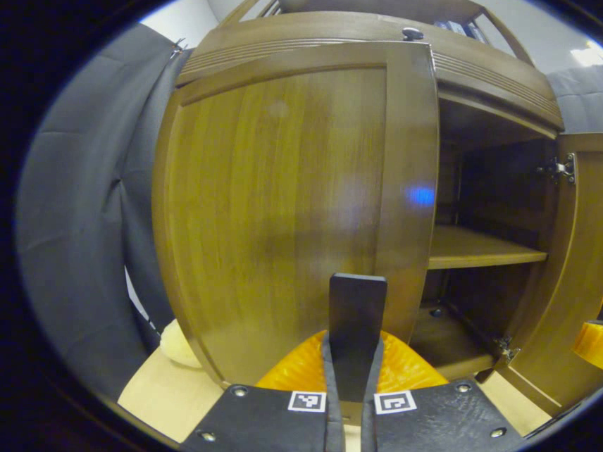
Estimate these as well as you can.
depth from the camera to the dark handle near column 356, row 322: ~12.3 centimeters.
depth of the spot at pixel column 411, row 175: ~14.5 centimeters.
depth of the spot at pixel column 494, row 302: ~33.5 centimeters.
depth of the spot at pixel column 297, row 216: ~19.5 centimeters.
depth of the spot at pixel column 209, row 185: ~22.2 centimeters.
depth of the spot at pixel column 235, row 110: ~19.9 centimeters.
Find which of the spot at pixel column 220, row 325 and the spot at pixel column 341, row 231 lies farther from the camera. The spot at pixel column 220, row 325.
